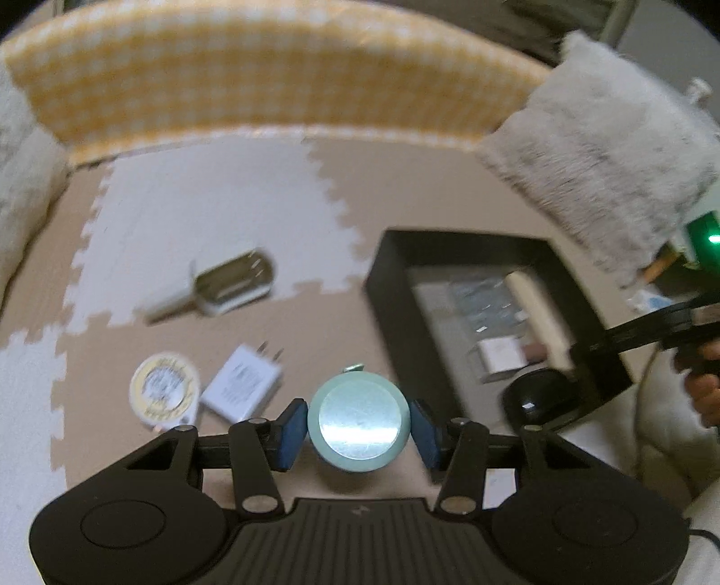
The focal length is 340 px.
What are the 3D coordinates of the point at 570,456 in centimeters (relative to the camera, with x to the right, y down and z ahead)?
(5.8, 3.5, 7.4)

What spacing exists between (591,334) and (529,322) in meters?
0.066

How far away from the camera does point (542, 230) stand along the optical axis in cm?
45.3

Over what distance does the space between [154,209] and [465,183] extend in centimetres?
43.1

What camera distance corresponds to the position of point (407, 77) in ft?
1.240

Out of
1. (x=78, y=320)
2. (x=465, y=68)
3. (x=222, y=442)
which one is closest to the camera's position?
(x=222, y=442)

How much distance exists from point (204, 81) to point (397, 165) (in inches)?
11.67

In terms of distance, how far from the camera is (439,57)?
350 millimetres

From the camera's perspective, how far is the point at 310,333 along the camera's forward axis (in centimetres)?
25.9

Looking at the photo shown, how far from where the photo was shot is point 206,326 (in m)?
0.241

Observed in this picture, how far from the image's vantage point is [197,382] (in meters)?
0.199

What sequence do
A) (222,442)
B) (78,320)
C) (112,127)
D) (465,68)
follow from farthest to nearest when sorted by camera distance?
(465,68) > (112,127) > (78,320) > (222,442)

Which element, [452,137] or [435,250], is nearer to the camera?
[435,250]

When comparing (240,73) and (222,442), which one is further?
(240,73)

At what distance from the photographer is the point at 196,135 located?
0.378 m

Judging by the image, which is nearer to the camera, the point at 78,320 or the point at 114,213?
the point at 78,320

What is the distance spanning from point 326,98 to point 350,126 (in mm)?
73

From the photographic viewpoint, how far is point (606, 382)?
0.250m

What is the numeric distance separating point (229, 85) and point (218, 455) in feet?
1.445

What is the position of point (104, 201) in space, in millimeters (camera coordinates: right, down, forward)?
(-298, -147, 288)

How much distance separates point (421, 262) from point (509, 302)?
0.109m

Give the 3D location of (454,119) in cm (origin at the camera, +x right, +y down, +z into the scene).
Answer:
(16.5, -35.8, 47.8)

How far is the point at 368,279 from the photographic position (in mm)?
278
